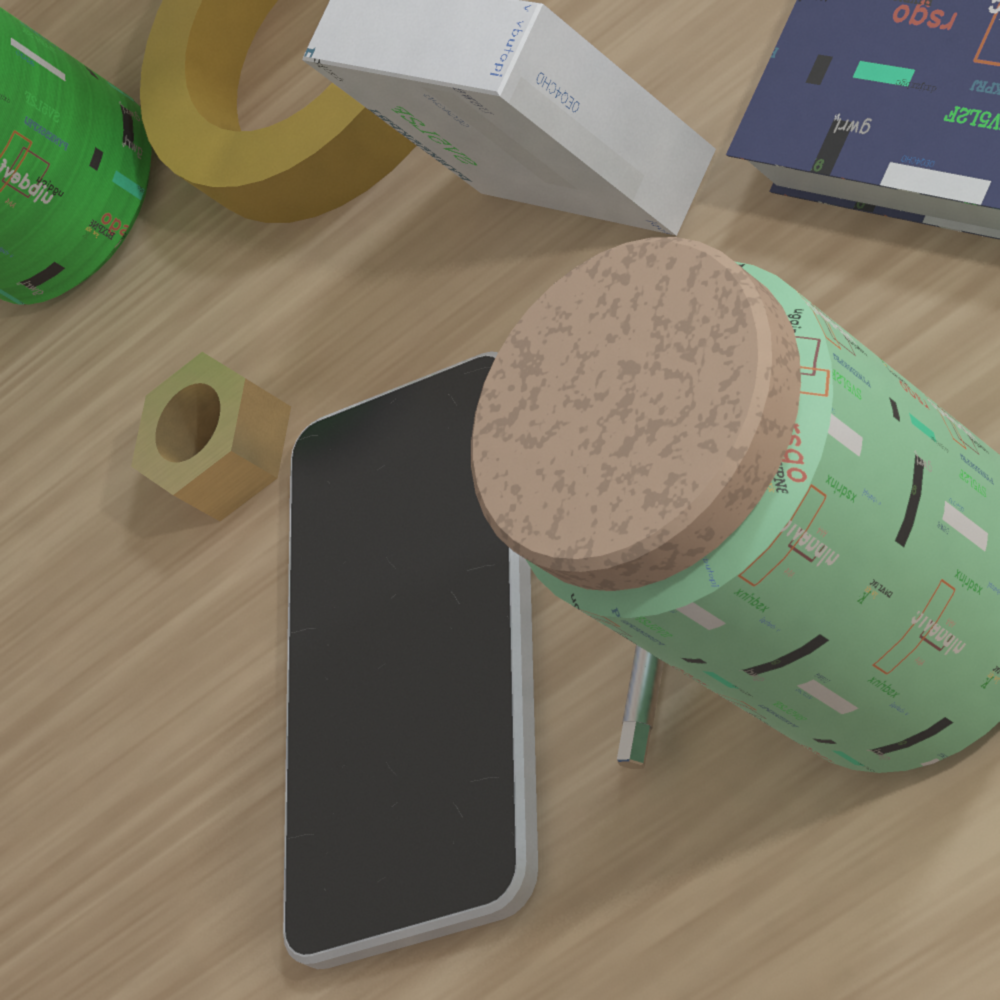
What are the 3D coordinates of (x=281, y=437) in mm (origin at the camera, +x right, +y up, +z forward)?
(-62, 18, 879)

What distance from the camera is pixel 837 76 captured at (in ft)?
2.545

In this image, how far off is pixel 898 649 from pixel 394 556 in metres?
0.199

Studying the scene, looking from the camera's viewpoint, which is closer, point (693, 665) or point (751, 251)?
point (693, 665)

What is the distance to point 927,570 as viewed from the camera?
0.654 m

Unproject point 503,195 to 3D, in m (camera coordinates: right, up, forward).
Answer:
(0.001, 0.084, 0.859)

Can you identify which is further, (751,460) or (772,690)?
(772,690)

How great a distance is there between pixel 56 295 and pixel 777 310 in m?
0.383

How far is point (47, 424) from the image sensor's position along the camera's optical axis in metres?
0.947

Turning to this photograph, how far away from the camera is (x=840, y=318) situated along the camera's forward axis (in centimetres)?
77.4

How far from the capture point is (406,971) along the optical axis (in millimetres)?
778

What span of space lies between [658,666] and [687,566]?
0.134 metres

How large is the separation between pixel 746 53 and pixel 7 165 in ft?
0.751

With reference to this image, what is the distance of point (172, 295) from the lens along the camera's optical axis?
93.5 cm

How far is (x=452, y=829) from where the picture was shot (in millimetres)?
776

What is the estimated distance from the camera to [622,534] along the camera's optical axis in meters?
0.618

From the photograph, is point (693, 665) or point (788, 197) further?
point (788, 197)
